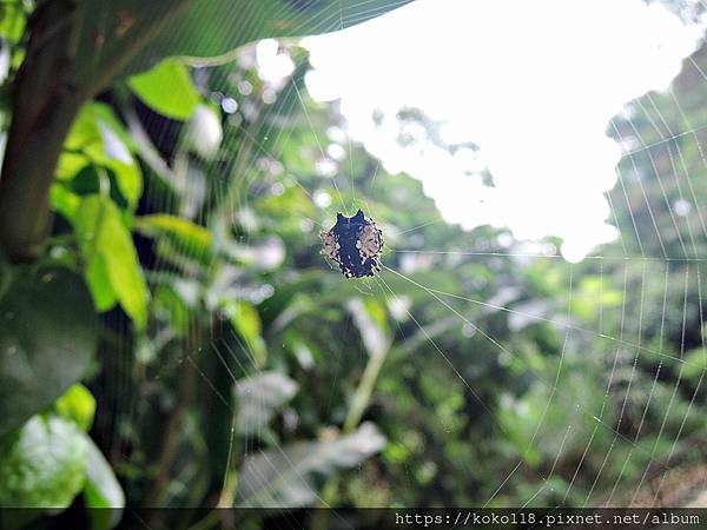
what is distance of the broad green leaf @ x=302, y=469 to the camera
about 779 mm
